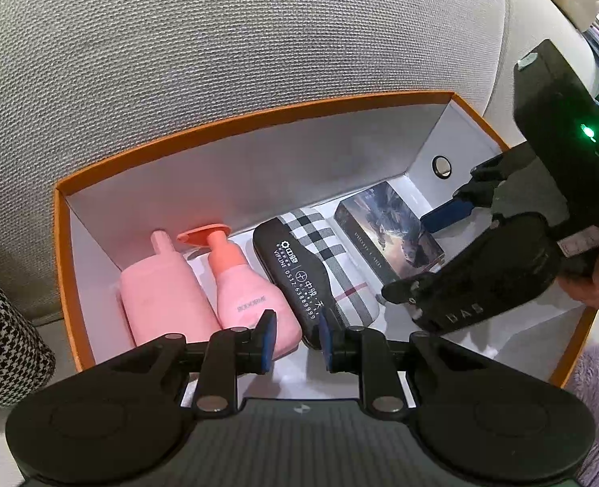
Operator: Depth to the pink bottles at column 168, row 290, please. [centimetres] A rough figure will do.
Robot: The camera is 15 cm from the pink bottles at column 168, row 290.
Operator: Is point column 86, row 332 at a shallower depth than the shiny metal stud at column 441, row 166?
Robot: yes
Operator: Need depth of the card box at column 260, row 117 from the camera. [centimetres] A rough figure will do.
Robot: I'd estimate 15 cm.
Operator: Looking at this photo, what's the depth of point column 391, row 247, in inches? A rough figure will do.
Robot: It's about 9 in away.
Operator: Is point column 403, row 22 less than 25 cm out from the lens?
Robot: yes
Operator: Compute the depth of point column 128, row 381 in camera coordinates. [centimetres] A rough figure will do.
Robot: Somewhere near 6 cm.
